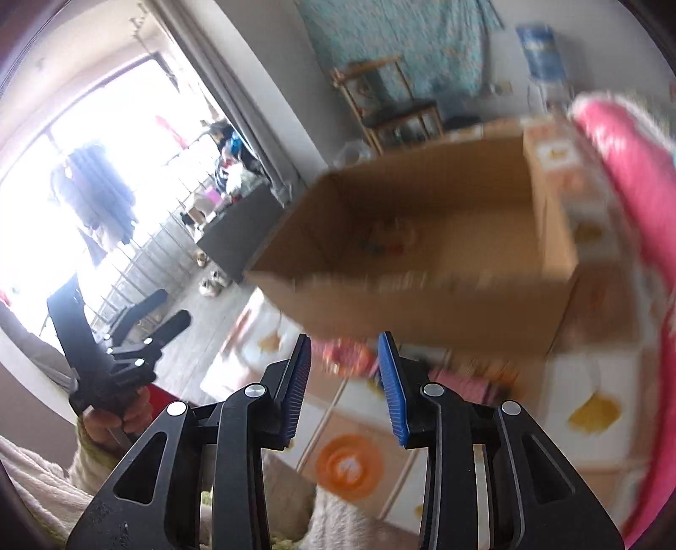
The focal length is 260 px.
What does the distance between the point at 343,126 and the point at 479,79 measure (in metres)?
1.038

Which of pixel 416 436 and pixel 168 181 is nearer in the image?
pixel 416 436

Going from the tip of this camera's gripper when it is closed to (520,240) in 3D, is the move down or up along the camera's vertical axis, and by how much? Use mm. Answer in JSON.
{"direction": "up", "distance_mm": 81}

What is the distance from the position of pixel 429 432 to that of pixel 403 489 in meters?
0.154

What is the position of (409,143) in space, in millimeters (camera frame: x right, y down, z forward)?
(448, -959, 1632)

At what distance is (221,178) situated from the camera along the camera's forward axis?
57.04 inches

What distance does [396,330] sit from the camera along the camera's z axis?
0.218 m

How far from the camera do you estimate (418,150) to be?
281mm

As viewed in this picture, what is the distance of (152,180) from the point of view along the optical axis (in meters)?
1.775

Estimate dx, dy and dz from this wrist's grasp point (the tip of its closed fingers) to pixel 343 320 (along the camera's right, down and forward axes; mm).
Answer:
(-4, 2, 111)

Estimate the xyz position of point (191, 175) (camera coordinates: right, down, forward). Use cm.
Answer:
(-151.8, -101.2, 208.4)

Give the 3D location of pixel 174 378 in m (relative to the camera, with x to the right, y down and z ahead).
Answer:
(-1.072, 0.627, 1.280)

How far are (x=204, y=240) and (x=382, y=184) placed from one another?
1258 millimetres

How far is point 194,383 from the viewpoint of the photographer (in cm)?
117.3

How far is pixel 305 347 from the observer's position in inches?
4.11

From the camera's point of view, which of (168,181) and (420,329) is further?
(168,181)

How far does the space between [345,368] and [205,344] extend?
1.400 m

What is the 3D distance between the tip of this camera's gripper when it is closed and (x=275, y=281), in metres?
0.117

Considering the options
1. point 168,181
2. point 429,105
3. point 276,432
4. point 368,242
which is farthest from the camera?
point 168,181

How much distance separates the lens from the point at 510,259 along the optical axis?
244 millimetres

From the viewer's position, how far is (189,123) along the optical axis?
1919 millimetres

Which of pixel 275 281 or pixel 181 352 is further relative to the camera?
pixel 181 352

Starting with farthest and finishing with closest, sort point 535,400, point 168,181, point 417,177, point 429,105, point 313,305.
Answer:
point 168,181 > point 429,105 > point 417,177 > point 313,305 > point 535,400

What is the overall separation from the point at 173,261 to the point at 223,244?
115.0 cm

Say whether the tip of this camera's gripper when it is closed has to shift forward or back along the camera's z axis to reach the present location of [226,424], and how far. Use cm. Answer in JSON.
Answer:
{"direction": "back", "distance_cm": 7.0}

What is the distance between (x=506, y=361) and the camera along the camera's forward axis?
18.4 centimetres

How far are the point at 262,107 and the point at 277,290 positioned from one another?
5.398 feet
